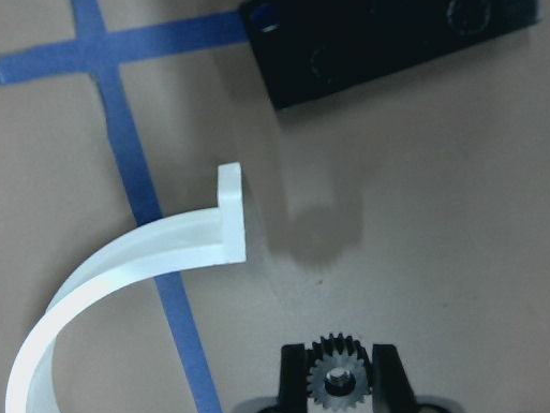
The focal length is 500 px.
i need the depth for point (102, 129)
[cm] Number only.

16.5

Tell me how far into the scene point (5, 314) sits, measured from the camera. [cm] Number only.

19.0

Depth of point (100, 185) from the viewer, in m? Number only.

0.172

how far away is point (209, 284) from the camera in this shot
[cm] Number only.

19.0

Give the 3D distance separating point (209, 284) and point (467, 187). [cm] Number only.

10.3

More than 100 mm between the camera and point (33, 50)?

Yes

